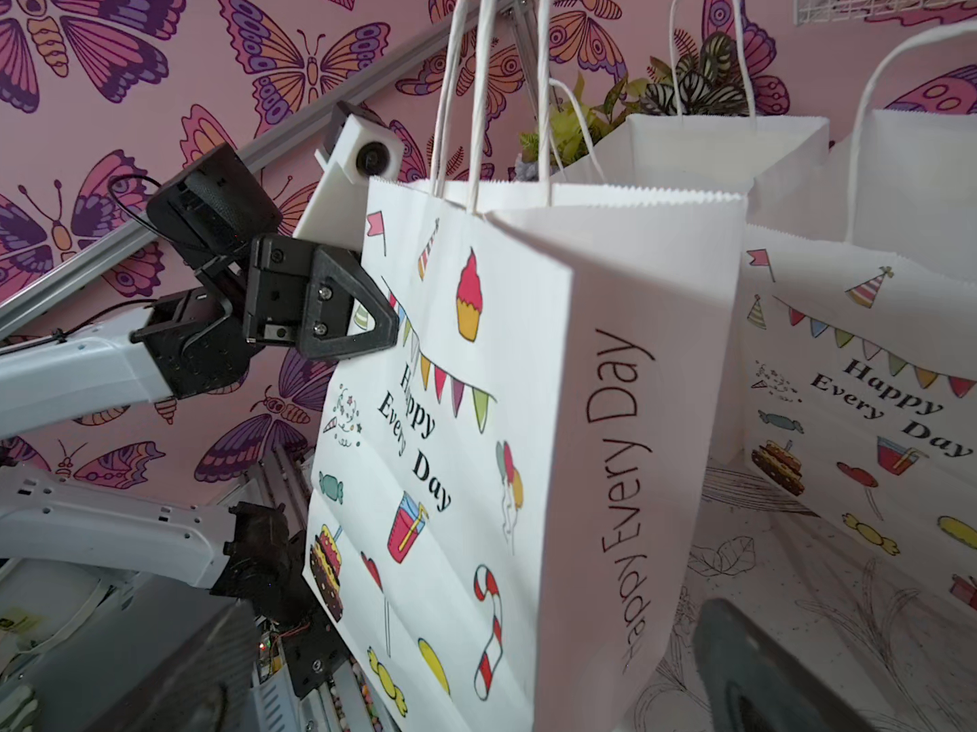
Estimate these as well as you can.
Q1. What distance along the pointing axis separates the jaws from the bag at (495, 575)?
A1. 5 centimetres

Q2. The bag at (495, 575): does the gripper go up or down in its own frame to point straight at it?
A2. down

